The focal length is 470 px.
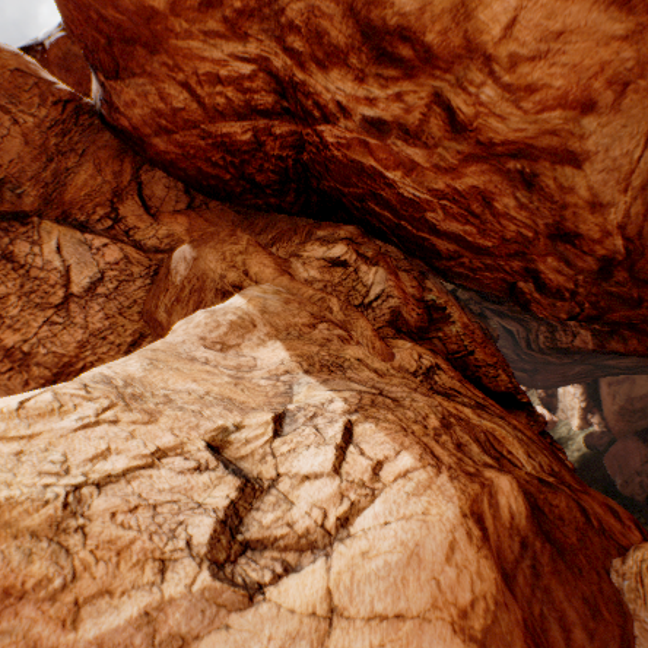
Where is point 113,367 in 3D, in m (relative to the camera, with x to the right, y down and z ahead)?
(-3.70, 0.78, 8.16)

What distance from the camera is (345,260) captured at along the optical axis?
14.7m

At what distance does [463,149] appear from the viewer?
11.6 metres

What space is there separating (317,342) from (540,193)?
21.0 feet

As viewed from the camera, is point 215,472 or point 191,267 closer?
point 215,472

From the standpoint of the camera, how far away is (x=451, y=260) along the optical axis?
15616mm

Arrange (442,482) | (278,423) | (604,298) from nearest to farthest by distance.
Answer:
(442,482), (278,423), (604,298)

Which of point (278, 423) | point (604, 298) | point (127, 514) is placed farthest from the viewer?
point (604, 298)

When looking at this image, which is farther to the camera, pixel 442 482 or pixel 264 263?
pixel 264 263

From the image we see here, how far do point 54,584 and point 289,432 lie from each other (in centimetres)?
321

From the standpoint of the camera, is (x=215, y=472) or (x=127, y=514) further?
(x=215, y=472)

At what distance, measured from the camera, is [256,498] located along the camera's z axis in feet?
19.2

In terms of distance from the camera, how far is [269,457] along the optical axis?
6.28m

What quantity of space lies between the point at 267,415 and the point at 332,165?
395 inches

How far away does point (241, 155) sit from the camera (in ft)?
54.3

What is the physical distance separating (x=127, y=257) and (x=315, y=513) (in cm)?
1314

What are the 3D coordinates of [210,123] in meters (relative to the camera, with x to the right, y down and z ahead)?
(-3.64, -6.40, 15.46)

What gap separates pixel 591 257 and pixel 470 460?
25.8ft

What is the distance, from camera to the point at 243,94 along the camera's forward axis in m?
14.0

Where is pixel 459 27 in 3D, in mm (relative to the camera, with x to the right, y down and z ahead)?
(2586, -5640, 9317)

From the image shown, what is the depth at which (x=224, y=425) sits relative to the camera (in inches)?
272

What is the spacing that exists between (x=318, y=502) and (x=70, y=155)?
700 inches

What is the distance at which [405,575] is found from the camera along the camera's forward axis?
499cm
